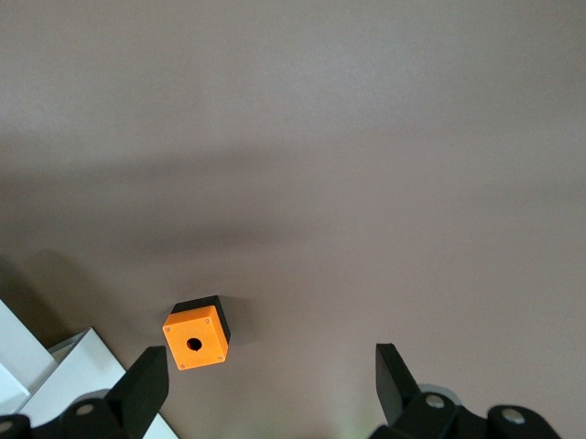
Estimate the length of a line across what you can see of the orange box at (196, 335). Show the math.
Real size ≈ 9.6 cm
Endpoints: (190, 301), (203, 365)
Size in the image = √((203 - 190)² + (365 - 301)²) = 65 px
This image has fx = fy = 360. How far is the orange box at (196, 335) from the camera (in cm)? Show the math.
Depth = focal length × real size / size in the image = 360 × 9.6 / 65 = 53.2 cm
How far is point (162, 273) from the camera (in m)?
0.544
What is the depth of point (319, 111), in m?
0.480
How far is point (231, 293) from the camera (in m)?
0.558
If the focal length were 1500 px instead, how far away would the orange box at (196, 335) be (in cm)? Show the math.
Depth = focal length × real size / size in the image = 1500 × 9.6 / 65 = 221.5 cm
